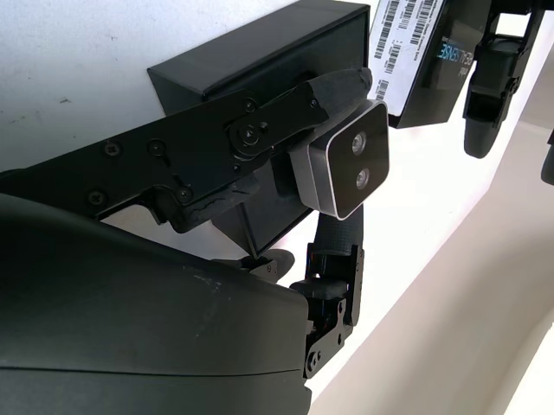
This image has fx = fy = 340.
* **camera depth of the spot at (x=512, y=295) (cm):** 106
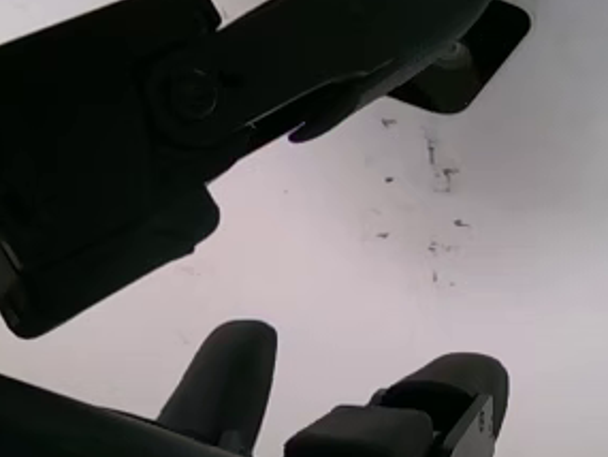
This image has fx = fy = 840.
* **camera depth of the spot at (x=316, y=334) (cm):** 41
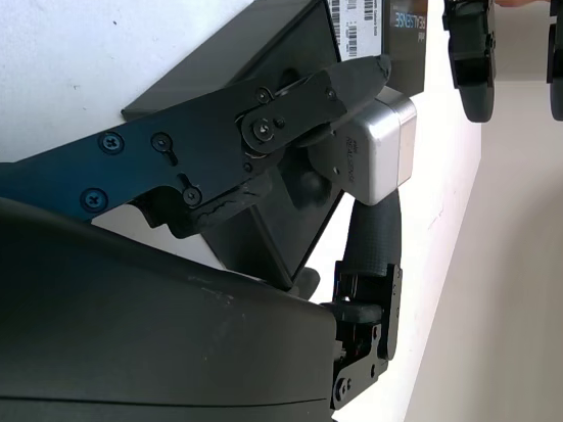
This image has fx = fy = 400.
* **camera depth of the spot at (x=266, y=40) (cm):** 14
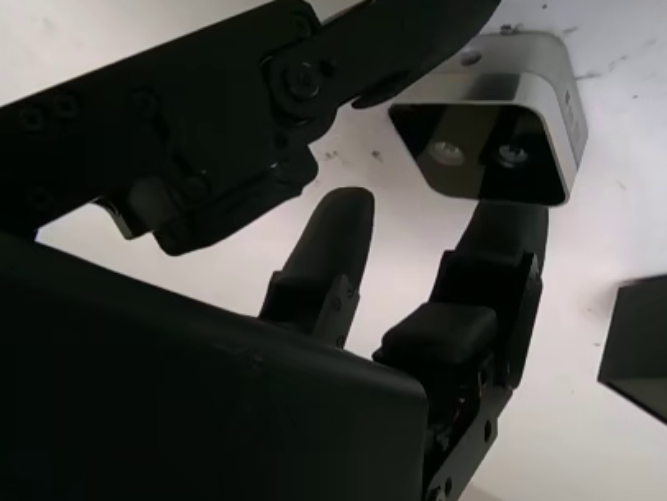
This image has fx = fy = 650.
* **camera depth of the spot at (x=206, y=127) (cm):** 8
